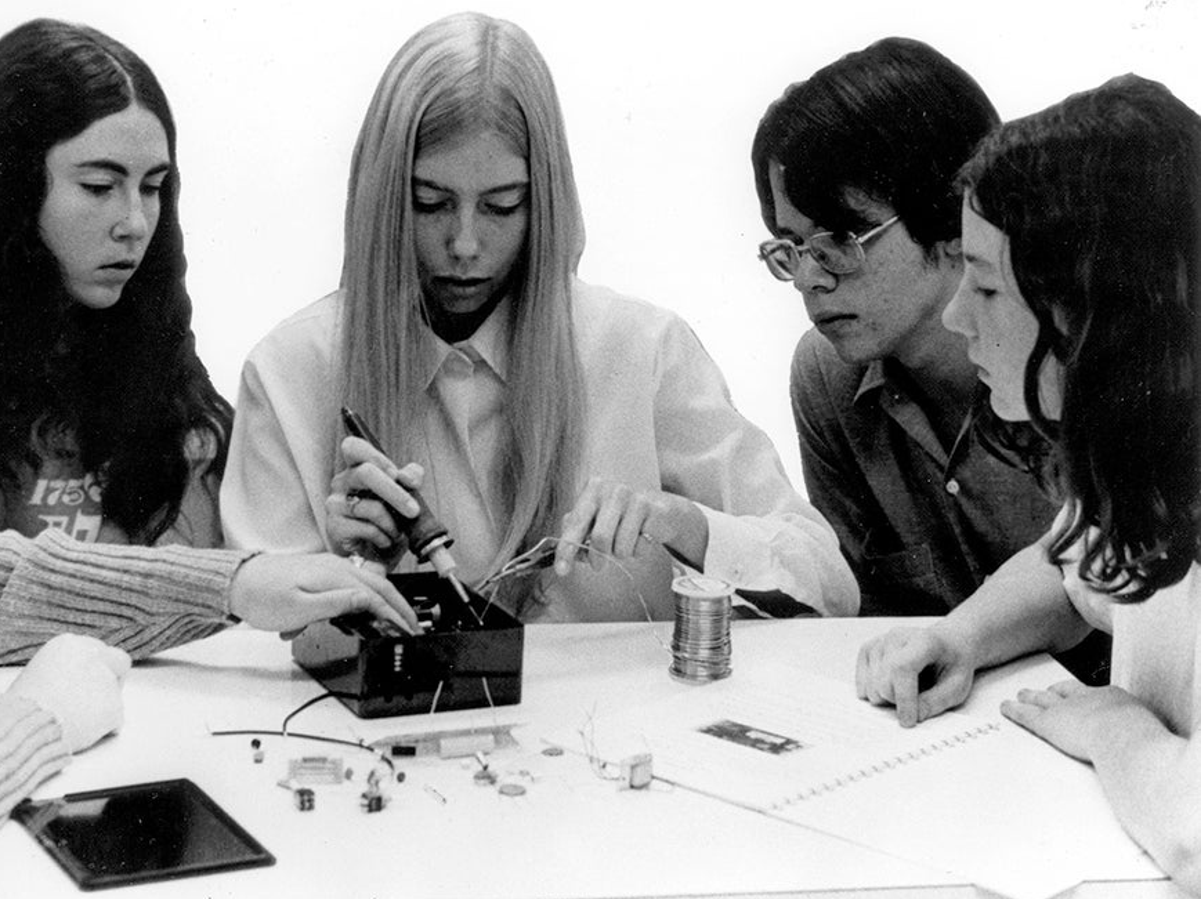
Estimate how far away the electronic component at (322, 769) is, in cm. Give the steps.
Endpoints: (287, 770), (349, 770)
Actual size: about 4.3 cm
Apparent size = 349 - 287 = 62 px
Focal length: about 3730 px
Distance = focal length * actual size / apparent size = 3730 * 4.3 / 62 = 258.7 cm
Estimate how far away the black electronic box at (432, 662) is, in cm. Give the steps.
Endpoints: (294, 653), (524, 631)
Actual size: about 16.6 cm
Apparent size = sqrt((524 - 294)^2 + (653 - 631)^2) = 231 px
Distance = focal length * actual size / apparent size = 3730 * 16.6 / 231 = 268.0 cm
